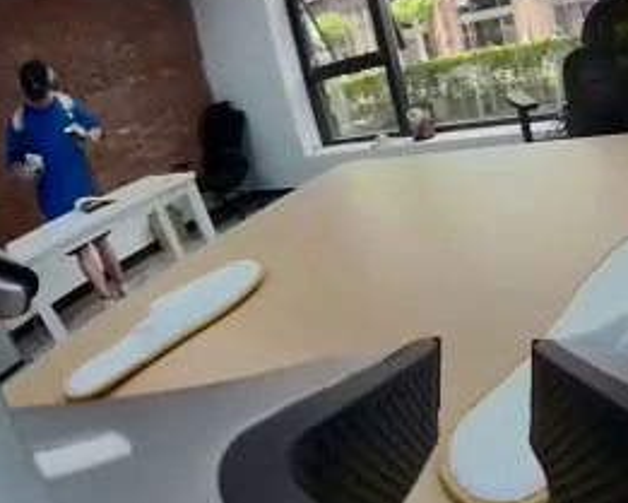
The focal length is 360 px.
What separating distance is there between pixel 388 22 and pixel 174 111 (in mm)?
2194

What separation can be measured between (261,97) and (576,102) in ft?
9.73

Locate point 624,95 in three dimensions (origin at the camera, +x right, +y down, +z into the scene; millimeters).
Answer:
(854, -430, 696)

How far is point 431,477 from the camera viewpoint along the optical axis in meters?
0.19

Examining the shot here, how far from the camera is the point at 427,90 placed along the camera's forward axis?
2536 millimetres

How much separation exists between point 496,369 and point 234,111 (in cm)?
364.1

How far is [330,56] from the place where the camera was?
9.541 feet

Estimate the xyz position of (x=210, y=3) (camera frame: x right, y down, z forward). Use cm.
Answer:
(-117.6, -220.4, 318.3)

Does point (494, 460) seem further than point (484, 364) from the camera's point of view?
No

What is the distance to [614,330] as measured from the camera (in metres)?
0.17

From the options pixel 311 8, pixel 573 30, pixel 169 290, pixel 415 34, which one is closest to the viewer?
pixel 169 290

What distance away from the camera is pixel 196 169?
374.8 centimetres

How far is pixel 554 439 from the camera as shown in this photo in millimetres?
83

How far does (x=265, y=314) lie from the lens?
1.392 ft

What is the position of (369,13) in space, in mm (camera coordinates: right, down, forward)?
(282, -1771, 2405)

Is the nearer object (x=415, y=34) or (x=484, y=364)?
(x=484, y=364)

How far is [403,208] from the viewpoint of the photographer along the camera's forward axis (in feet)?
1.78

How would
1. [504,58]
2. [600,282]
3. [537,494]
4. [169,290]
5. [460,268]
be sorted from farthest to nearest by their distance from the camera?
1. [504,58]
2. [169,290]
3. [460,268]
4. [600,282]
5. [537,494]

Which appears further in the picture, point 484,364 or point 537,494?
point 484,364

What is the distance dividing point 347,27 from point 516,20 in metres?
1.39

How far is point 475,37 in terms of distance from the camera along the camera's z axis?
208.4 centimetres

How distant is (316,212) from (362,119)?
261.0cm

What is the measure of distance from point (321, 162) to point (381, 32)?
1.21m
